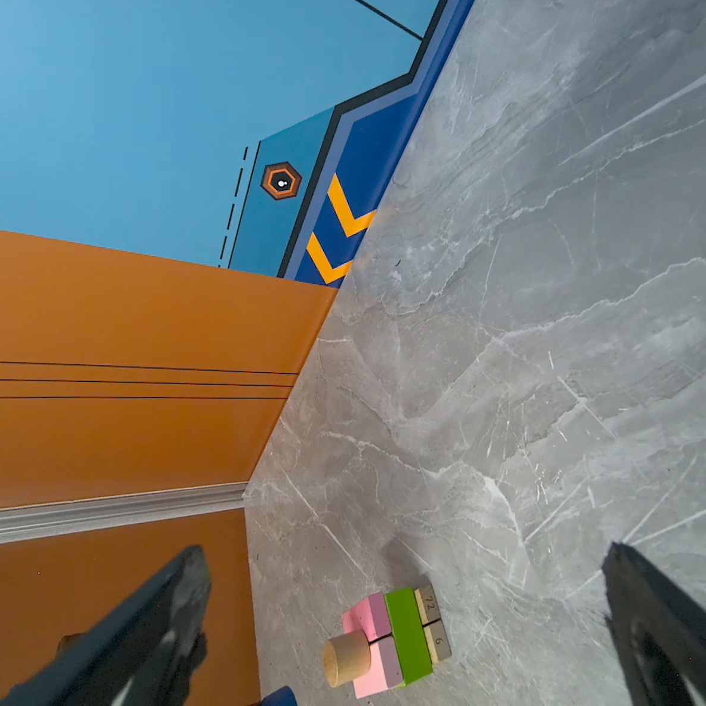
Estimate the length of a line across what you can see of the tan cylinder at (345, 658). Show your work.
Real size: about 3.7 cm
Edge pixels: (324, 666), (370, 651)
Apparent size = sqrt((370 - 324)^2 + (666 - 651)^2) = 48 px
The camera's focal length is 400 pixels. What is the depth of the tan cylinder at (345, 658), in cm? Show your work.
Distance = focal length * real size / apparent size = 400 * 3.7 / 48 = 30.8 cm
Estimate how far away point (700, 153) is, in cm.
21.1
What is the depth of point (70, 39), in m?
0.330
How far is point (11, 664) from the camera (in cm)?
64.7
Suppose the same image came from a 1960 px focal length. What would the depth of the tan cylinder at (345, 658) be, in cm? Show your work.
Distance = focal length * real size / apparent size = 1960 * 3.7 / 48 = 151.1 cm
